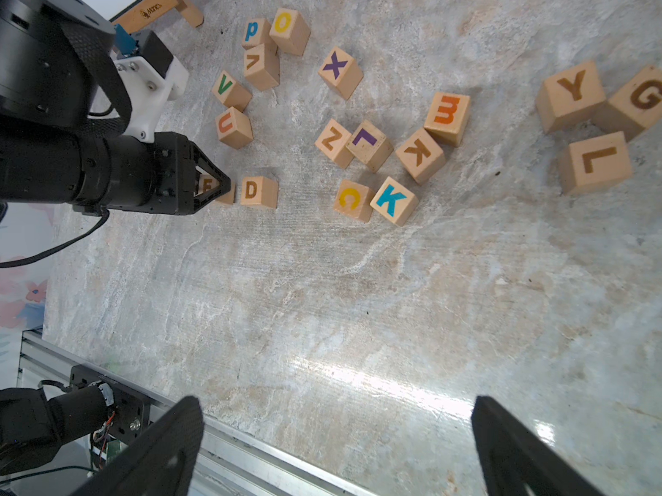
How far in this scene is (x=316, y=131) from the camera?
0.323 metres

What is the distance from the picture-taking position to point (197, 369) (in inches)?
15.12

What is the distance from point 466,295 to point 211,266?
1.017 ft

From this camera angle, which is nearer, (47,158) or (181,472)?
(181,472)

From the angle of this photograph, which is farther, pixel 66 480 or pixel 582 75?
pixel 66 480

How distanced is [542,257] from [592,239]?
0.034 m

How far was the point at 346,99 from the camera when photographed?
0.999 ft

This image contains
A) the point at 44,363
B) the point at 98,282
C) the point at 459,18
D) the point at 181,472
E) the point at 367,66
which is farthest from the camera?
the point at 44,363

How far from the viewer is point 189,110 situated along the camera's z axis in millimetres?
417

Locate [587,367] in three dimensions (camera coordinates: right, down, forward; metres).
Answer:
(0.194, 0.084, 0.206)

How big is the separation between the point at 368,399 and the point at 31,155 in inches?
12.17

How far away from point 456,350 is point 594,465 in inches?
4.55

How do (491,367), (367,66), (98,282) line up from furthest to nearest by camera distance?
(98,282) → (367,66) → (491,367)

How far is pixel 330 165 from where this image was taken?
0.313 m

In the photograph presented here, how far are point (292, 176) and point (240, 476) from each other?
34.0 centimetres

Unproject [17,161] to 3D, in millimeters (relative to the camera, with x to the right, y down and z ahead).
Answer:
(-186, -48, 176)

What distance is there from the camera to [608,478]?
0.650 feet

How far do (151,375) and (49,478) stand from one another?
0.344 meters

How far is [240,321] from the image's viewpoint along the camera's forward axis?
357 mm

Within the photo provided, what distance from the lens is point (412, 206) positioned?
255 mm

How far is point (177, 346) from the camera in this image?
0.402m

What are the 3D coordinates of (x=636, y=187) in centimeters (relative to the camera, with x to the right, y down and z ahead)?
(22.4, -4.2, 19.9)

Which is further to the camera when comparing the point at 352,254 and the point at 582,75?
the point at 352,254
